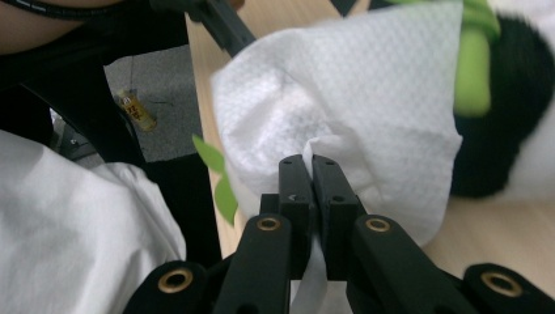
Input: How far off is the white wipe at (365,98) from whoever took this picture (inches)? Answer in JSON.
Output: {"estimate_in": 5.1}
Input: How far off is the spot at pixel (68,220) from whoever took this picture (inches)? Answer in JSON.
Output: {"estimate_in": 11.5}
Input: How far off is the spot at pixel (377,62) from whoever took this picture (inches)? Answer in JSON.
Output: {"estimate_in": 5.0}
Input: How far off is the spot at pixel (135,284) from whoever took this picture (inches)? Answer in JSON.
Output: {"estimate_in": 10.6}
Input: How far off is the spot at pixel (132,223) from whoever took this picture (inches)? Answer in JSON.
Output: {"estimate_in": 11.8}
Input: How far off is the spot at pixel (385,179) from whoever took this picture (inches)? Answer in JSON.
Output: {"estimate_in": 4.4}
